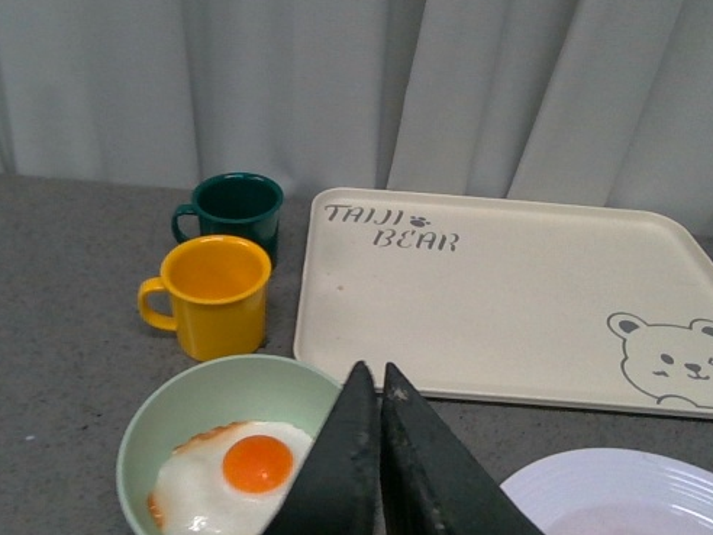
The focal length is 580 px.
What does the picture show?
A robot gripper is over a grey speckled surface with a green and a yellow mug, a pale green bowl holding a fried egg, a cream tray with a bear design, and a white plate.

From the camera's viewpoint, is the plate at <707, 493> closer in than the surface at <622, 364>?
yes

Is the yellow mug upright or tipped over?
The yellow mug is upright.

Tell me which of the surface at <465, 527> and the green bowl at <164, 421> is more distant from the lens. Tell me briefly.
The green bowl at <164, 421> is the farther one.

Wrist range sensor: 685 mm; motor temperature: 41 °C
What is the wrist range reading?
685 mm

